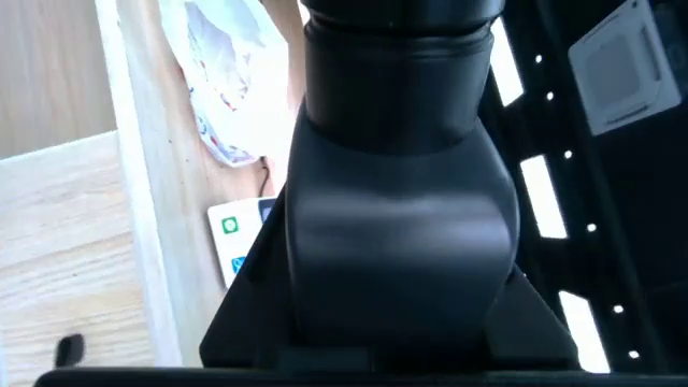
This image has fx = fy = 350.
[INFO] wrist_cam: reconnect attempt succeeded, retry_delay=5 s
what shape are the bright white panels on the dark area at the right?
They are elongated rectangles.
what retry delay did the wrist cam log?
5 s
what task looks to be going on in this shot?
Can't tell from this photo
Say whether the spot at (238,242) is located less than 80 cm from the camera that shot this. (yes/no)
Yes.
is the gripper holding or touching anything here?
Nothing that can be seen
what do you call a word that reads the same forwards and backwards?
It's called a palindrome.
